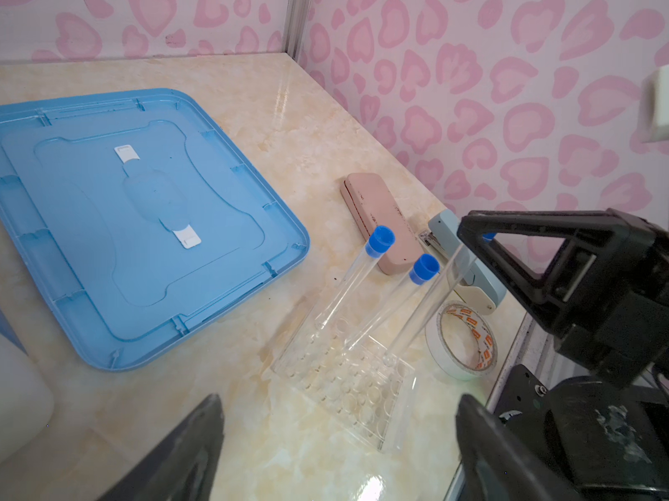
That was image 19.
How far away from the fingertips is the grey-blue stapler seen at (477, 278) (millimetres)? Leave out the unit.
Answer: 359
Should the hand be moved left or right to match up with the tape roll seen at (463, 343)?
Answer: right
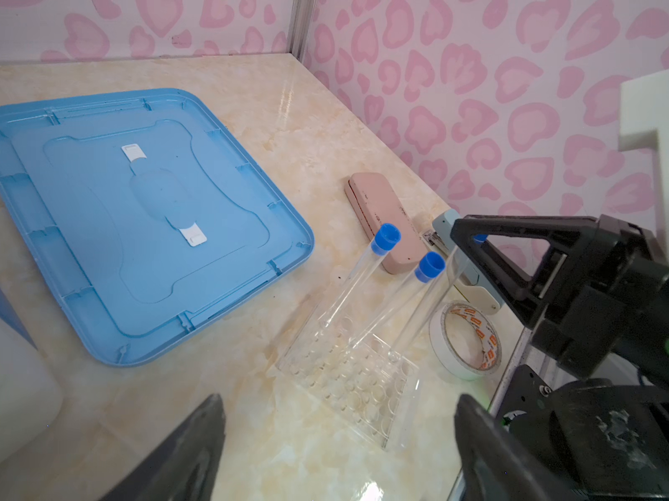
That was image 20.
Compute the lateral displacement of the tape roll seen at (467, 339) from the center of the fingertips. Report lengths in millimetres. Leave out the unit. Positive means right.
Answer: 179
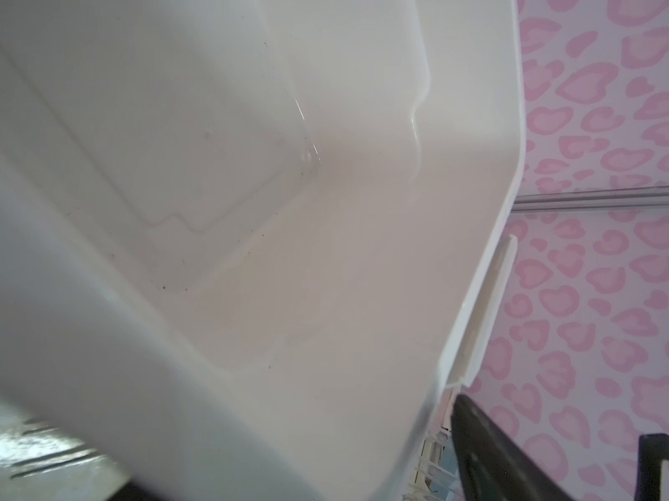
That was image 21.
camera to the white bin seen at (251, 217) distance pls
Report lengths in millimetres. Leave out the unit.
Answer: 239
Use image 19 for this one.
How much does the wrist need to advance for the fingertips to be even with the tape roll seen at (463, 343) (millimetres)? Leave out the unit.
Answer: 220
